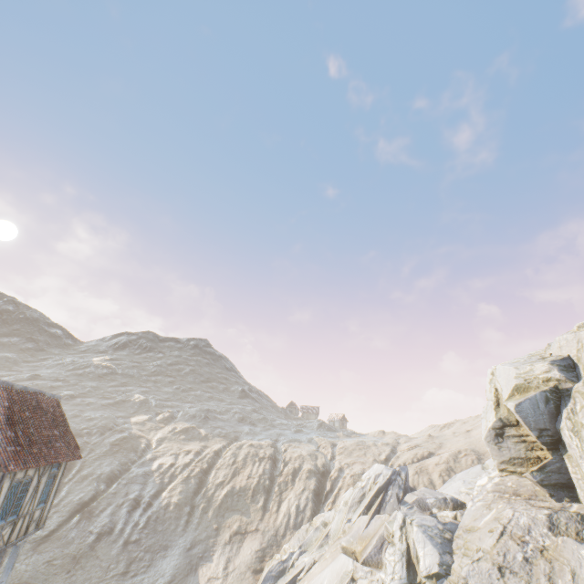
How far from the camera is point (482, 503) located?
21.1 meters

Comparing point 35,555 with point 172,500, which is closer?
point 35,555

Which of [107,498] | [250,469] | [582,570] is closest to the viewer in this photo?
[582,570]

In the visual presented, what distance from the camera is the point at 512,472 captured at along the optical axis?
2158 cm

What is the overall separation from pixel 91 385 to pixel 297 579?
65.0m

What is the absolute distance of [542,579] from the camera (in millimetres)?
15031

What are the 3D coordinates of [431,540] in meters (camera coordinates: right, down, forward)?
(9.37, 16.75, 19.67)

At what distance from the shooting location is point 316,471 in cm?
4250

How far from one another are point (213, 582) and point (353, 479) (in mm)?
20054

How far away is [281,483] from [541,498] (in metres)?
30.1

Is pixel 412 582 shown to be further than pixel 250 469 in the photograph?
No

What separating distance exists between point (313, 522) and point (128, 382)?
6483 cm

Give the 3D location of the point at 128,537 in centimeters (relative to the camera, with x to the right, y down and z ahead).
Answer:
(-1632, 2450, 2909)

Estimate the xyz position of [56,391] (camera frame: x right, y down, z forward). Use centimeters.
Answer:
(-4900, 2076, 6066)

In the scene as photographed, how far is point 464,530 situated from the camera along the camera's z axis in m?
20.0

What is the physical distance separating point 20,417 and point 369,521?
26.8 meters

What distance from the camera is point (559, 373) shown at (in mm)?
19250

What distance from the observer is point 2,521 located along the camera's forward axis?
36.3 feet

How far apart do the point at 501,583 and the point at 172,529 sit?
1184 inches

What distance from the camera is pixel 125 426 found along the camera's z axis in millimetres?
51344

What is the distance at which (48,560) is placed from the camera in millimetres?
25375

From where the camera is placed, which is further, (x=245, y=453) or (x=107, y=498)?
(x=245, y=453)

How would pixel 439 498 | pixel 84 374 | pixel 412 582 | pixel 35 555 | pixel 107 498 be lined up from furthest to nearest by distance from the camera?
pixel 84 374 > pixel 107 498 > pixel 35 555 > pixel 439 498 > pixel 412 582
